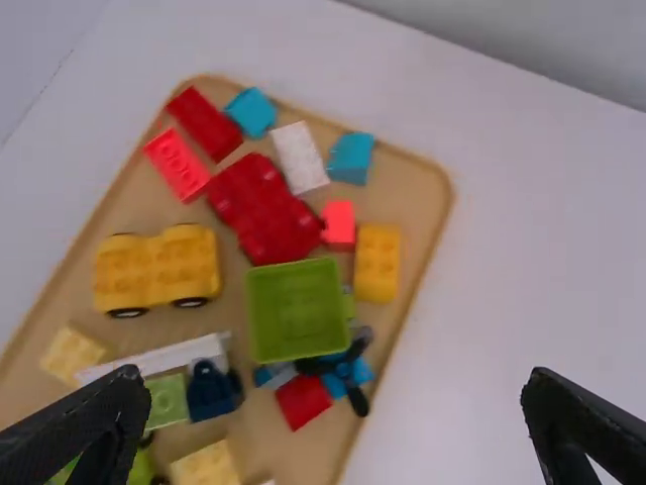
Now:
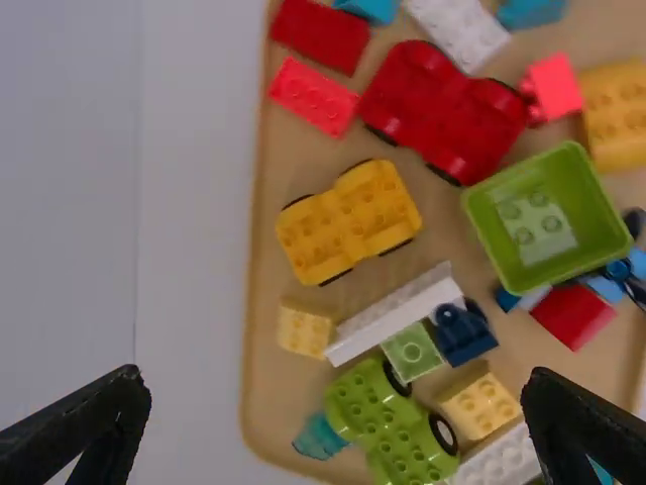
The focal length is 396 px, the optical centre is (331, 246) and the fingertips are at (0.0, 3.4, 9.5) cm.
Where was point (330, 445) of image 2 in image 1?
out of view
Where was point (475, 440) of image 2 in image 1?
out of view
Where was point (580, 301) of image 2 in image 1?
[313, 392]
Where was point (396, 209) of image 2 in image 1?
[201, 269]
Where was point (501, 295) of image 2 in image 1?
[258, 371]
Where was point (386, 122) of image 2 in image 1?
[219, 201]
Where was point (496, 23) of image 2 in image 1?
[323, 170]
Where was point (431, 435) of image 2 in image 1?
out of view
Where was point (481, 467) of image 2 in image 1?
out of view
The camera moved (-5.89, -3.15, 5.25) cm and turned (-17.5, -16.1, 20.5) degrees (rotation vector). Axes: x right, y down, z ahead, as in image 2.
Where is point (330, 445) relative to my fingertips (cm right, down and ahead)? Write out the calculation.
Match in image 1: out of view, so can't triangulate
Estimated depth ≈ 29.0 cm
Right of the camera = (x − centre x) × depth ÷ focal length = (330 − 331) × 29.0 ÷ 396 = -0.1 cm
Down from the camera = (y − centre y) × depth ÷ focal length = (445 − 246) × 29.0 ÷ 396 = 14.6 cm
Offset = (right, down, depth) − fingertips = (-0.1, 14.6, 29.0) − (0.0, 3.4, 9.5) = (-0.1, 11.2, 19.5) cm
If I closed now, would that point be between the fingertips? no
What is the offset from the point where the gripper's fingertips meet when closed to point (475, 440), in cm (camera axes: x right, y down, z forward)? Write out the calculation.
Match in image 1: out of view, so can't triangulate
Estimated depth ≈ 26.9 cm
Right of the camera ≈ 9.9 cm
Down from the camera ≈ 13.3 cm
Offset = (right, down, depth) − fingertips = (9.9, 13.3, 26.9) − (0.0, 3.4, 9.5) = (9.9, 9.9, 17.4) cm
If I closed now, would that point be between the fingertips? no
